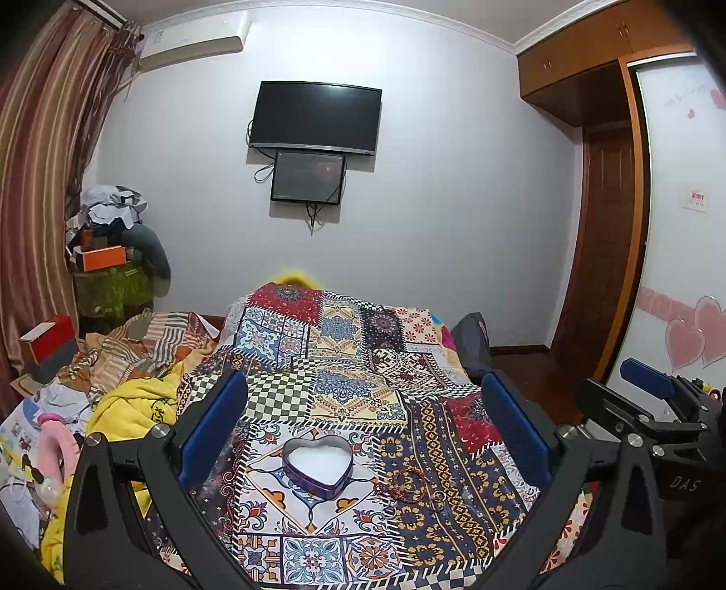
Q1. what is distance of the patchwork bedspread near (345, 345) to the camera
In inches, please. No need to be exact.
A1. It's roughly 33in from the lens.

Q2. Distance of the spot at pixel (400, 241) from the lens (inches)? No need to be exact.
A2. Approximately 66in.

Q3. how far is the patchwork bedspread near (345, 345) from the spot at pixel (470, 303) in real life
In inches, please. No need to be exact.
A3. Best guess: 51in.

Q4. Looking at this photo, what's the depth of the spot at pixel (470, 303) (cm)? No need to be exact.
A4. Looks like 186cm.

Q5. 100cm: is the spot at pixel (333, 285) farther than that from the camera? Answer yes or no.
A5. yes

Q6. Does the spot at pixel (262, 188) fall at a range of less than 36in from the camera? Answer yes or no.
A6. no

